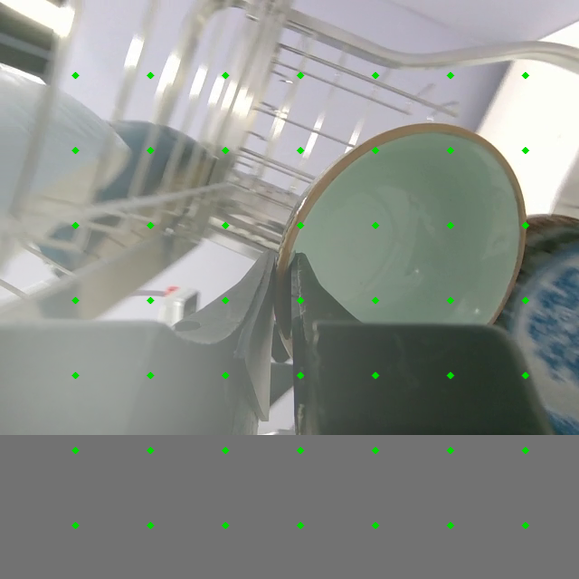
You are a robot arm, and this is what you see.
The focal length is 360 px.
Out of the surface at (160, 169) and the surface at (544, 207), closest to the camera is the surface at (160, 169).
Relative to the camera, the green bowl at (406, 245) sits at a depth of 191 mm.
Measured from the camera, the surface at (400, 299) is 191 mm away.
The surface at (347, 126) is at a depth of 742 mm.
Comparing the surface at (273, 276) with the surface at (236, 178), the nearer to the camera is the surface at (273, 276).
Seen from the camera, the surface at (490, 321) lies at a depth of 179 mm.
